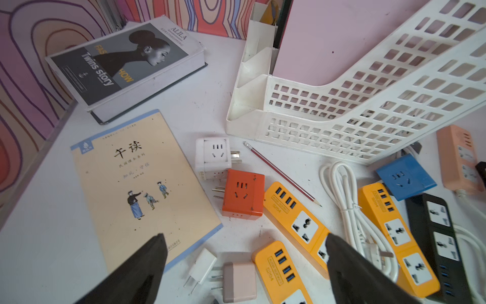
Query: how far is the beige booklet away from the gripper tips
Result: 25.1 cm
